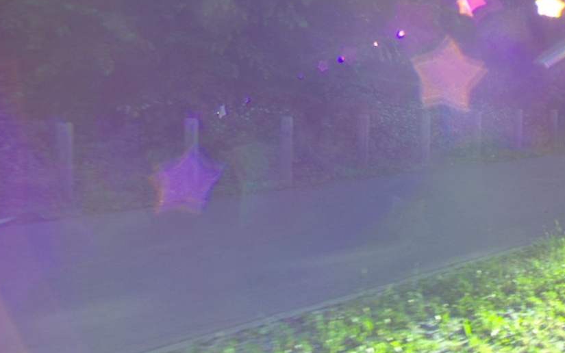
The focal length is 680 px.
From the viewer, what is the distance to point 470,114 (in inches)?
548

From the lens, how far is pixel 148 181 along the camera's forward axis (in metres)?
8.03

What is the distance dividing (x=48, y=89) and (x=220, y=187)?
2.74 metres

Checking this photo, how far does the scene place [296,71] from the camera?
10.5 meters

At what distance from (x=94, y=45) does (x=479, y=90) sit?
9901 mm

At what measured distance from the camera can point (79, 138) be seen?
8779mm

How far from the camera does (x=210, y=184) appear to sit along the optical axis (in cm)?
828

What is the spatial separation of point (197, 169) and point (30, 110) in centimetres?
231

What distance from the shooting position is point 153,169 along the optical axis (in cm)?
861

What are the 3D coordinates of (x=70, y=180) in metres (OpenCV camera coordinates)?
(-2.23, 0.04, 7.18)

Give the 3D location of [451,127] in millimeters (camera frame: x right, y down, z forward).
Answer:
(3262, -922, 13170)

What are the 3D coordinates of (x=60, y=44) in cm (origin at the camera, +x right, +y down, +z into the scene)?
(-305, -174, 913)

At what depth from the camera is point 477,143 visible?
12.8m

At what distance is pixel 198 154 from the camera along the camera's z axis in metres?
8.28

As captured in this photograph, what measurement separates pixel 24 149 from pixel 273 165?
128 inches

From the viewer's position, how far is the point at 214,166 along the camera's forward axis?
31.1 feet

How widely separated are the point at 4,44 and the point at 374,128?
21.1 ft
